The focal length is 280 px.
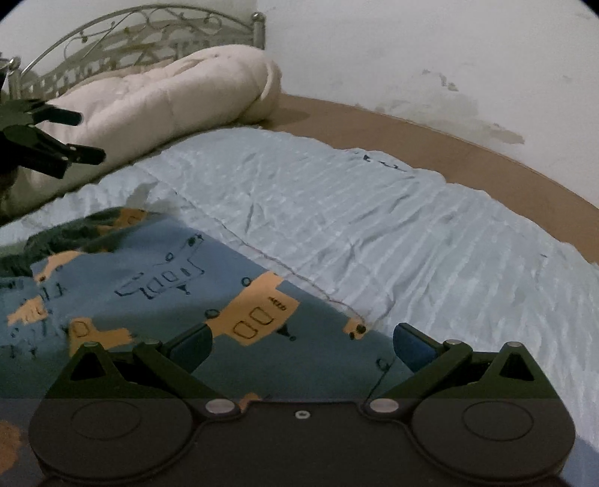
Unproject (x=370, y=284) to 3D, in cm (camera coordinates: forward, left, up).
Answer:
(21.9, -5.4, -2.1)

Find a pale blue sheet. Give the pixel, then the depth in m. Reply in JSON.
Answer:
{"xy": [374, 232], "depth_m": 0.275}

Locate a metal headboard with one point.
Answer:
(124,38)

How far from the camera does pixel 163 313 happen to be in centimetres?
18.1

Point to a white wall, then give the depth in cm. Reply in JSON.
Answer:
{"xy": [411, 45], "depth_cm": 86.7}

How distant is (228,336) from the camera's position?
0.175m

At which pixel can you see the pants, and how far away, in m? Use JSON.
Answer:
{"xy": [157, 292], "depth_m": 0.199}

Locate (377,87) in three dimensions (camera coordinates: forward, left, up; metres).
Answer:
(1.097, -0.344, 0.794)

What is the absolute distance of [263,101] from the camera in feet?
2.471

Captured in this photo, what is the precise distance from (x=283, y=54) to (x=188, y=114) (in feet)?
3.900

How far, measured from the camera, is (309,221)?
11.46 inches

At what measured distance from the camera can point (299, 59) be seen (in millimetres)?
1293

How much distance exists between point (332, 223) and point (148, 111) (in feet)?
1.545

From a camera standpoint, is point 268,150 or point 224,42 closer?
point 268,150

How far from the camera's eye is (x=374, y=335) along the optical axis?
18.0cm

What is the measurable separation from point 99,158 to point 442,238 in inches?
14.35

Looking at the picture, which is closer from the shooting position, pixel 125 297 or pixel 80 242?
pixel 125 297

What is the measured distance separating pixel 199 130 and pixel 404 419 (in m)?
0.739

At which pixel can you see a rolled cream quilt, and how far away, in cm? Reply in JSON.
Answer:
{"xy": [157, 97], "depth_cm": 46.2}

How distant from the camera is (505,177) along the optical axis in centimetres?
61.8

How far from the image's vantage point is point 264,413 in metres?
0.053

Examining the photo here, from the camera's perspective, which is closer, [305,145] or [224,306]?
[224,306]
